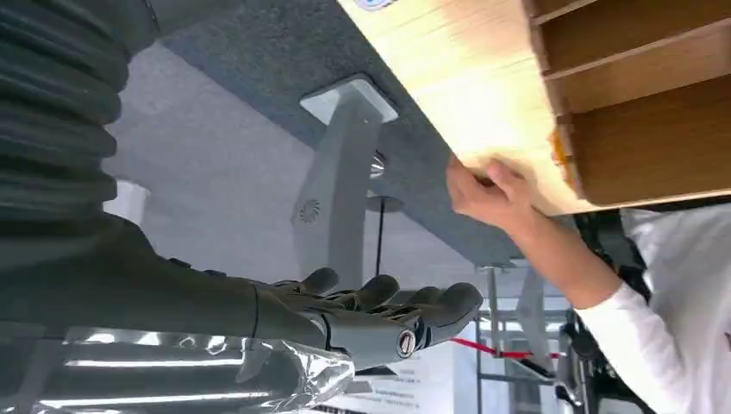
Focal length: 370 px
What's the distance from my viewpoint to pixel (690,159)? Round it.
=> 19 cm, roughly.
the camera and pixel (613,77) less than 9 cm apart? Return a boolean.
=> False
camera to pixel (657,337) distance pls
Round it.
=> That's 64 cm.
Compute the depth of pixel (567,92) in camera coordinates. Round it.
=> Maybe 22 cm.
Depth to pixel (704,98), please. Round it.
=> It's 19 cm away.
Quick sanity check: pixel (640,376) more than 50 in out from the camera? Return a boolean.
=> False
